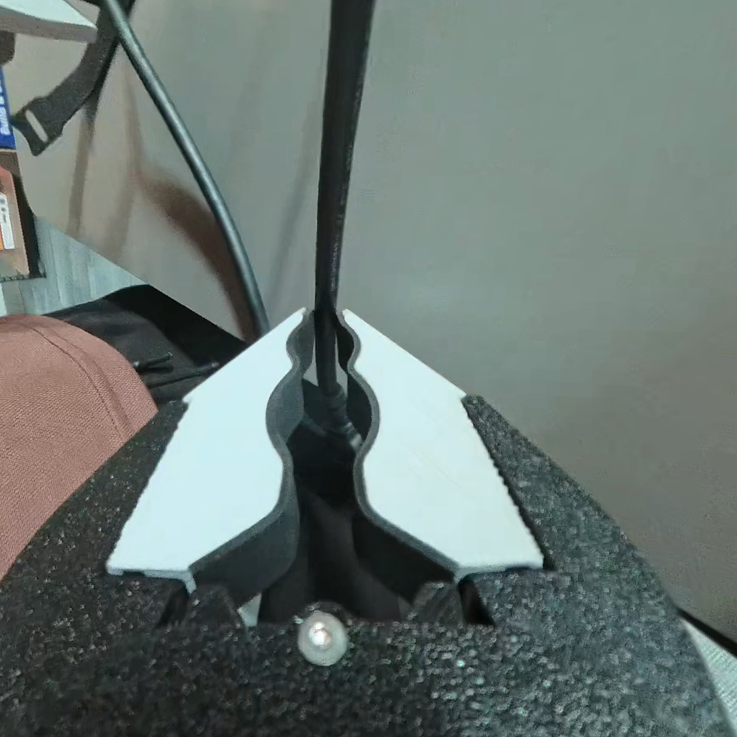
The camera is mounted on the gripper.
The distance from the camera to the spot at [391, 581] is 3 inches.
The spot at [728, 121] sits 4 inches from the camera.
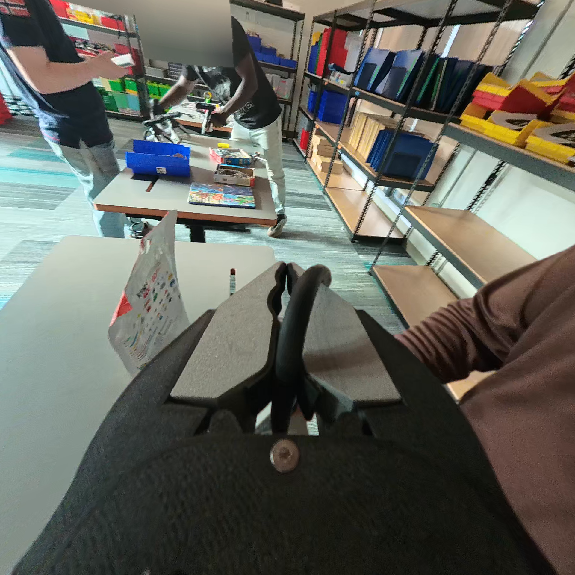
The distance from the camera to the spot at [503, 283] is 14 inches.
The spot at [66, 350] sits 23 inches from the camera.
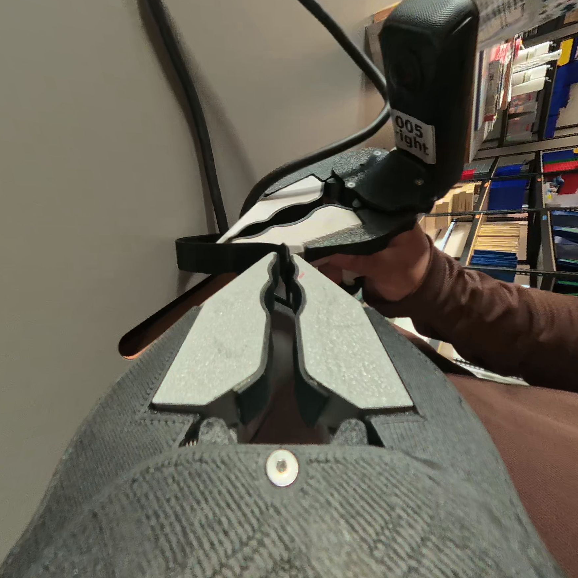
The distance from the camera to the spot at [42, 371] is 5 inches.
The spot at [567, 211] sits 100 inches from the camera.
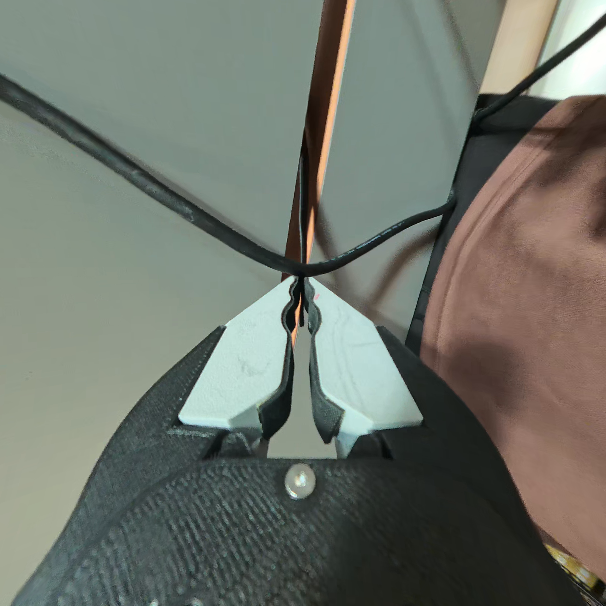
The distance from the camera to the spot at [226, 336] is 4 inches.
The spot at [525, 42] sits 51 inches from the camera.
